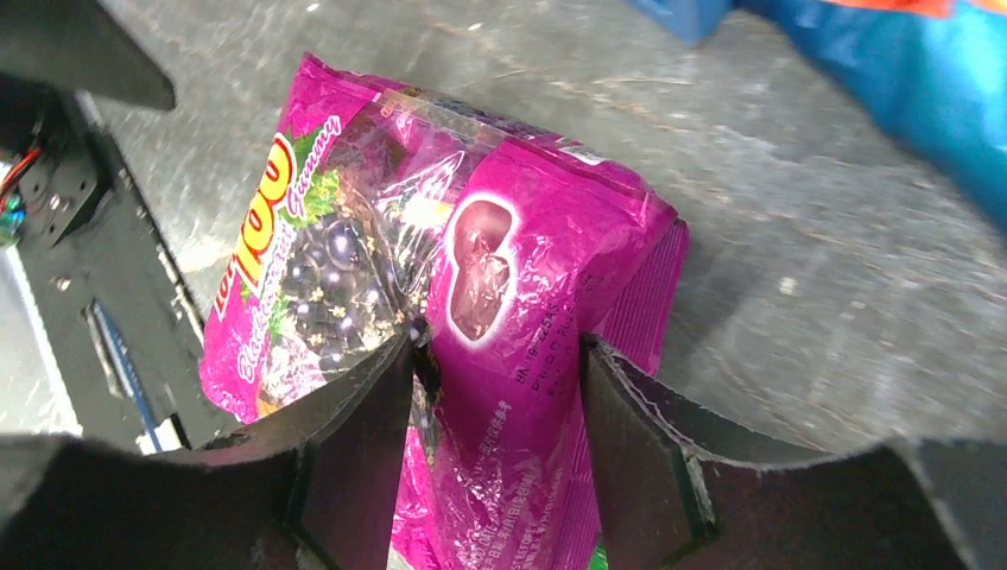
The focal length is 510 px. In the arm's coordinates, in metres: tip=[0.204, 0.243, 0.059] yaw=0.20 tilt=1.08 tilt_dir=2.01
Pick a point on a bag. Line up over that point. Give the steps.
Bag: at (523, 261)
Where the gripper would land: (495, 344)
Gap right in the picture ≈ 0.018 m
Gap up in the picture ≈ 0.019 m
Picture right, in the arm's axes = (cos(yaw), sin(yaw)) = (cos(0.20), sin(0.20)) = (0.980, 0.199)
Picture up, in the arm's axes = (-sin(yaw), cos(yaw)) = (-0.199, 0.980)
Move = gap right × picture right + gap up × picture up = 0.018 × (0.980, 0.199) + 0.019 × (-0.199, 0.980) = (0.014, 0.022) m
Goal = tip + move = (0.204, 0.243) + (0.014, 0.022) = (0.218, 0.265) m
Distance to move = √(0.014² + 0.022²) = 0.026 m
Already lined up (within 0.02 m)? 0.026 ≥ 0.02, so no
